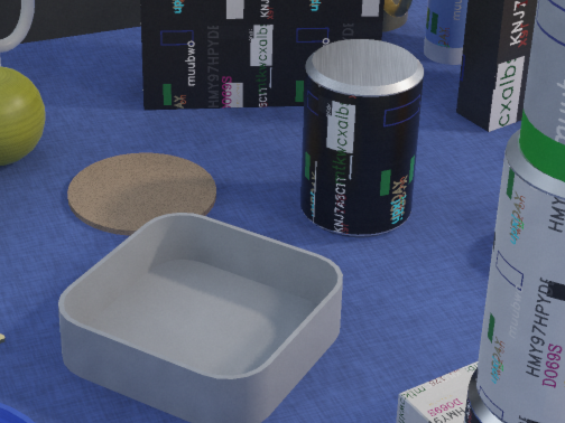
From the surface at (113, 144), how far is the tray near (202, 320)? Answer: 22.0 cm.
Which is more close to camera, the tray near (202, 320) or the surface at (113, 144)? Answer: The tray near (202, 320).
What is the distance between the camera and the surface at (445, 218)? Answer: 90.2 cm.
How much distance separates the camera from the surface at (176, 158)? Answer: 95.1 cm.
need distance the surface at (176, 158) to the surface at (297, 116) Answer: 11.1 cm.
